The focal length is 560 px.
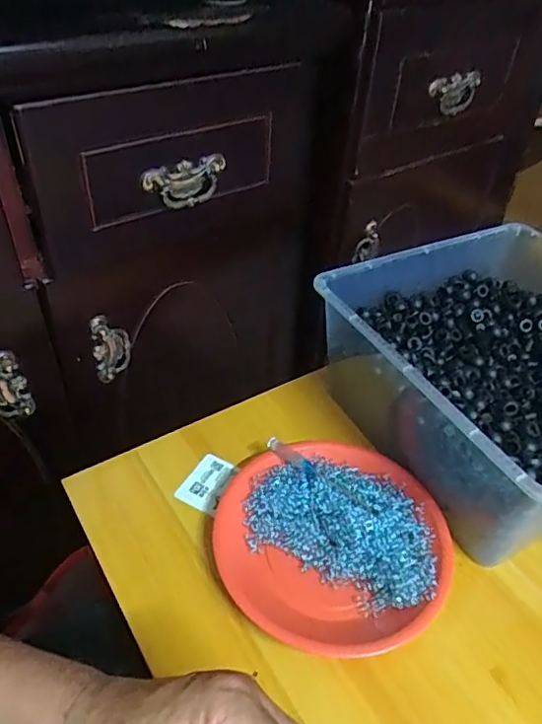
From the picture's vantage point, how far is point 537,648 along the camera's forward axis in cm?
44.0

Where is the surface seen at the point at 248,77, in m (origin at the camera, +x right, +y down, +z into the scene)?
(-0.021, -0.272, 0.534)

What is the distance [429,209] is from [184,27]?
462 mm

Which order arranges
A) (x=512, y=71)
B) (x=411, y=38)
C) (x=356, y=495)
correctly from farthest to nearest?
(x=512, y=71), (x=411, y=38), (x=356, y=495)

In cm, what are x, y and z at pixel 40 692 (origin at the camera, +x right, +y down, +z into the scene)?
(-11.4, 16.3, 27.5)

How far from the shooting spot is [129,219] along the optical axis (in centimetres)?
53.6

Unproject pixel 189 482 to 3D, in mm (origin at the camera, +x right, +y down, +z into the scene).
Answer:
(-77, 115, 531)

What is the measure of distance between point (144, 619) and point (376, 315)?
14.45 inches

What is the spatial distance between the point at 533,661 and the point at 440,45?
0.621 m

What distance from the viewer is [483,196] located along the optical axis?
0.888 metres

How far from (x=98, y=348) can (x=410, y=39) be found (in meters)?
0.479

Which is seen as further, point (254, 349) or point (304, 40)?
point (254, 349)

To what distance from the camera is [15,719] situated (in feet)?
0.896

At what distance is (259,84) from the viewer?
546 mm

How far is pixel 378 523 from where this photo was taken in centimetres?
47.4

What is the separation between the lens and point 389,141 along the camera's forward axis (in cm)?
67.1

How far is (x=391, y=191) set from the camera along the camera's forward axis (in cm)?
72.8

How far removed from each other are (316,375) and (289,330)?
0.130m

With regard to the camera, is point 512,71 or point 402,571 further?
point 512,71

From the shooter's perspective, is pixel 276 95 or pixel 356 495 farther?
pixel 276 95

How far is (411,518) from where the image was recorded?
0.485m

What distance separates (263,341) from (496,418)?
34.1cm

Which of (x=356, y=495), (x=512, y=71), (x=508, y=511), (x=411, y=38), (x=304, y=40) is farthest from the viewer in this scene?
(x=512, y=71)
